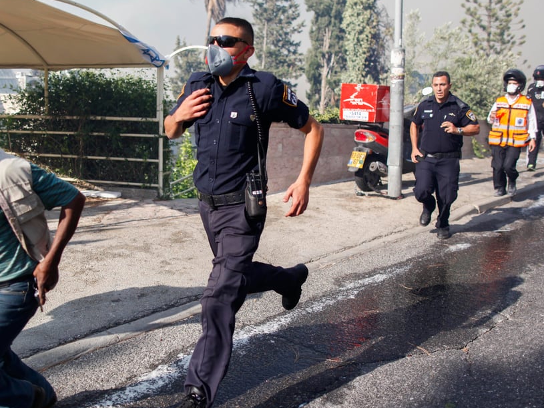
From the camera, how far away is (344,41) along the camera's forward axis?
5169 cm

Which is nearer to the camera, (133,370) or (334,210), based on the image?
(133,370)

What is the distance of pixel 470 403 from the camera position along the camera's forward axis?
3260mm

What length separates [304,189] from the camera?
324cm

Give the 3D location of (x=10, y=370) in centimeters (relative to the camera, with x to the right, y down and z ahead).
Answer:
(-129, 82, 281)

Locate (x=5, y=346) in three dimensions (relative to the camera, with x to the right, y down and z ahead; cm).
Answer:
(-121, 65, 257)

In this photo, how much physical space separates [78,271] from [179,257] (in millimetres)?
1053

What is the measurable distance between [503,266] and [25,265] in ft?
15.9

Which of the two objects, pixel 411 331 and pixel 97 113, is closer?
pixel 411 331

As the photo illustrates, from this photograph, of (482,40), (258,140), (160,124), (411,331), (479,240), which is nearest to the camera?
(258,140)

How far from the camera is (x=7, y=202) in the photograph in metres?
2.44

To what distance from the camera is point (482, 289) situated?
17.2 ft

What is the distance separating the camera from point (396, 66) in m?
8.99

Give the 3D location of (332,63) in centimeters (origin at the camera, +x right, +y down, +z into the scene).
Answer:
(552, -1280, 5273)

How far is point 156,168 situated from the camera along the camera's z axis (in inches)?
366

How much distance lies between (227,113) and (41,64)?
6.84 m

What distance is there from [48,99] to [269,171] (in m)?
3.77

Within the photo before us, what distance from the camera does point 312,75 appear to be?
53.8 meters

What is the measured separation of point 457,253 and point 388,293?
1.79 metres

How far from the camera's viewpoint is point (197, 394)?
2.81 m

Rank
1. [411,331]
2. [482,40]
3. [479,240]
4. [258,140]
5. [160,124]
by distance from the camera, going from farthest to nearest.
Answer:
[482,40], [160,124], [479,240], [411,331], [258,140]

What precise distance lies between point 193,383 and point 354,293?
2498 mm

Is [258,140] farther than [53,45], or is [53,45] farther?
[53,45]
